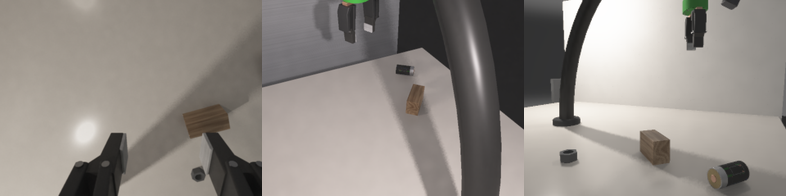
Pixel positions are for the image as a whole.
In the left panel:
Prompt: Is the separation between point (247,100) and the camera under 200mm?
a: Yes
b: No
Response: b

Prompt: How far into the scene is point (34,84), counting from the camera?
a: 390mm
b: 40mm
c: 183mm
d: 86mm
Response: a

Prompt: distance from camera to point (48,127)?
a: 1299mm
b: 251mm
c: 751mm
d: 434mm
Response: d

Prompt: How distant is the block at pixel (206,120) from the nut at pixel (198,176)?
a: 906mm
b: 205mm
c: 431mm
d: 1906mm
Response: b

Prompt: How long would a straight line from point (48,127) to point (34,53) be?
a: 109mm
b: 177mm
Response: b

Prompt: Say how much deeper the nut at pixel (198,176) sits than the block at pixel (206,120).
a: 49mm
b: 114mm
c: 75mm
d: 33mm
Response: b

